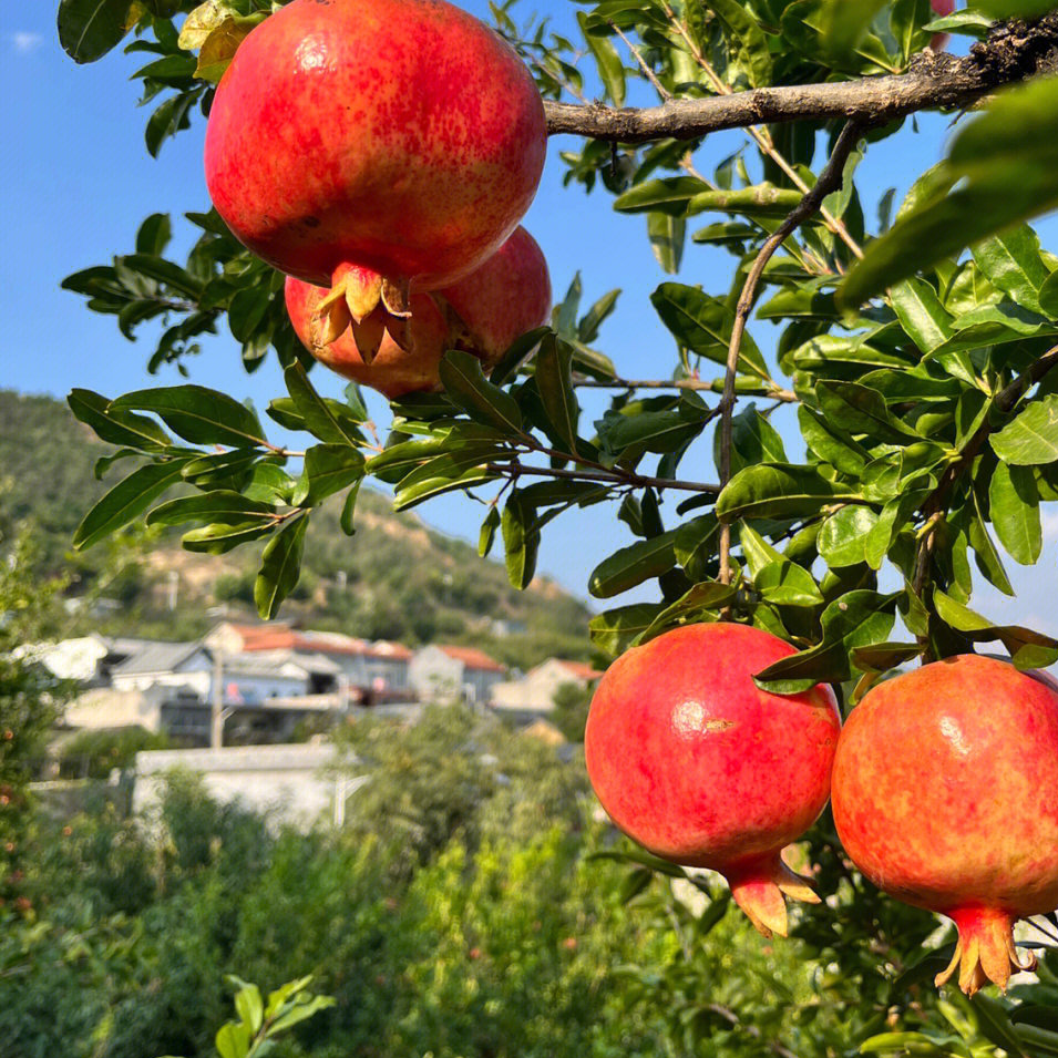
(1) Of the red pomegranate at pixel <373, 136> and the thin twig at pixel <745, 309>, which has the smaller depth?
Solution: The red pomegranate
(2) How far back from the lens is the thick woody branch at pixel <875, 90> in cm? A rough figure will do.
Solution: 48cm
